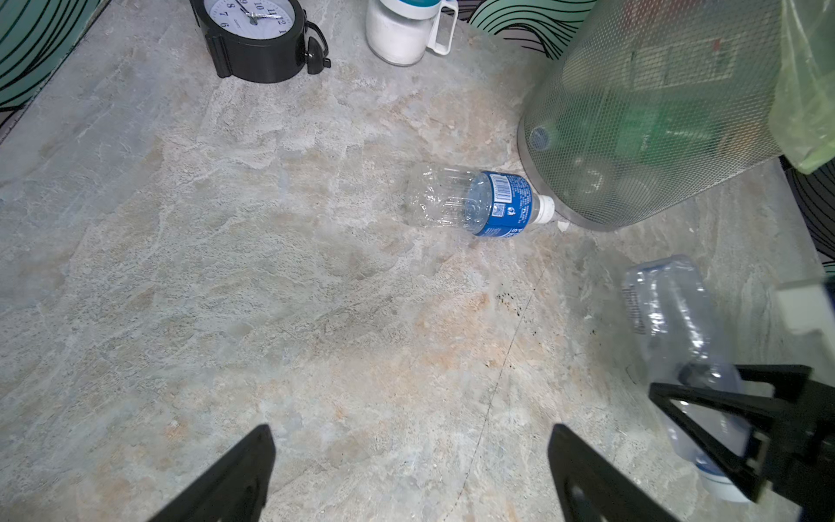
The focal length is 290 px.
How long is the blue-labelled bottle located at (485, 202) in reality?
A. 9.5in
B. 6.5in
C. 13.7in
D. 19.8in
B.
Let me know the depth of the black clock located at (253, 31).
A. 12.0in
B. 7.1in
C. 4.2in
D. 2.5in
A.
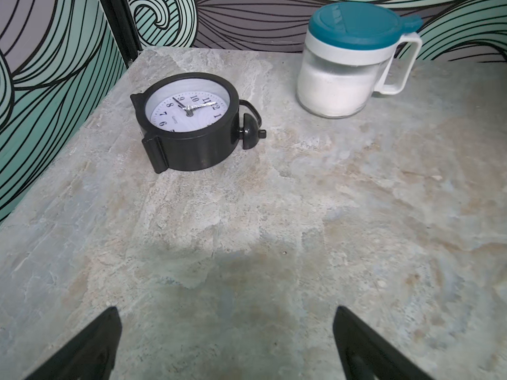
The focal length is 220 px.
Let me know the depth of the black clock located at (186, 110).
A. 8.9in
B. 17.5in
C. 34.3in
A.
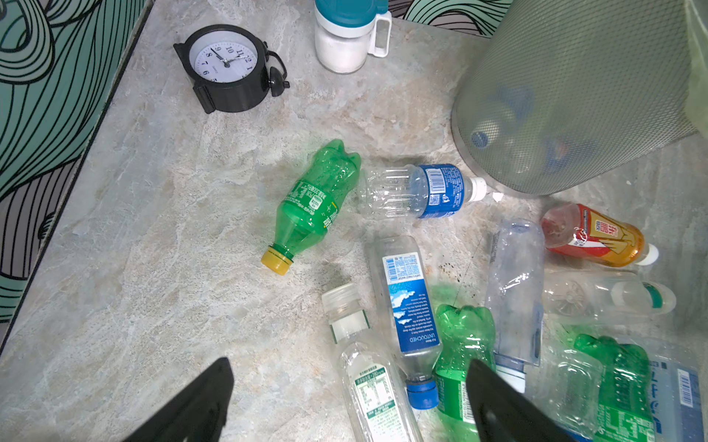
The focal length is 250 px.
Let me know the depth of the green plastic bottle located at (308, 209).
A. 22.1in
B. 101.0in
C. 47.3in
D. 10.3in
D.
